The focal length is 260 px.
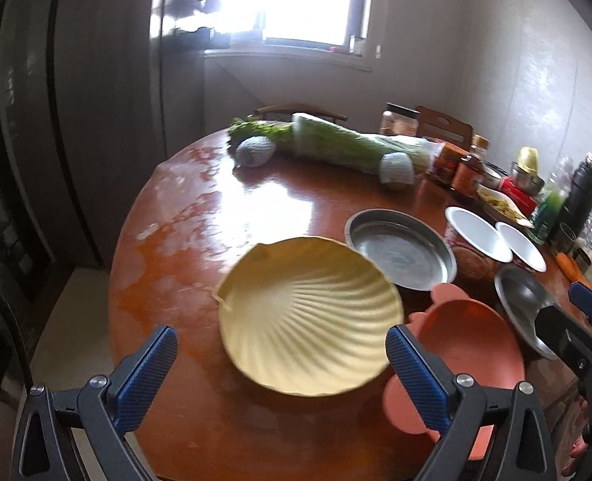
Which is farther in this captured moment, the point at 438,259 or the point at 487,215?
the point at 487,215

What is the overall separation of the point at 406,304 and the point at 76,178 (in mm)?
1188

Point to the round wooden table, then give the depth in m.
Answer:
[187, 262], 0.235 m

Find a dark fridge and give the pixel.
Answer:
(17, 130)

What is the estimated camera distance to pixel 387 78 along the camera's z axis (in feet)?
3.907

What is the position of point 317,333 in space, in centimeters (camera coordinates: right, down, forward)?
(1.7, 7.2, 18.7)

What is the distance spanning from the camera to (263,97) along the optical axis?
1.236 metres

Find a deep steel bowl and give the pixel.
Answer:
(523, 303)

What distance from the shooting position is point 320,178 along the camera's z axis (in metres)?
0.422

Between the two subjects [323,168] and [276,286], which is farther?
[323,168]

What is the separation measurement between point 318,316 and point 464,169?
0.453 meters

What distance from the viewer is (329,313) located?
205 mm

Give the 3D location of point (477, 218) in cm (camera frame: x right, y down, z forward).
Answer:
(26.4, -3.6, 29.9)

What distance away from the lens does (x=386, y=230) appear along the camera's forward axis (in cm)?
31.8

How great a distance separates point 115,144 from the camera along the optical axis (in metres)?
0.692

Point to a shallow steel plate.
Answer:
[399, 247]

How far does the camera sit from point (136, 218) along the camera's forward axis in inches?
10.92

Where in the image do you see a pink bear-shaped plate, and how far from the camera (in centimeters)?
(468, 349), 18.6 centimeters

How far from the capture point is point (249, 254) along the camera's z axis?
216mm

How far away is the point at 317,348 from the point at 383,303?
0.069 metres

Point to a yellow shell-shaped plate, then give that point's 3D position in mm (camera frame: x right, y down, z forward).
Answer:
(311, 316), at (13, 62, 201)

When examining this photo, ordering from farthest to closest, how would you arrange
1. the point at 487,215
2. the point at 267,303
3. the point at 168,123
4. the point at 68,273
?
the point at 68,273 > the point at 168,123 > the point at 487,215 > the point at 267,303

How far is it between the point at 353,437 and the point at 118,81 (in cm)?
99.5
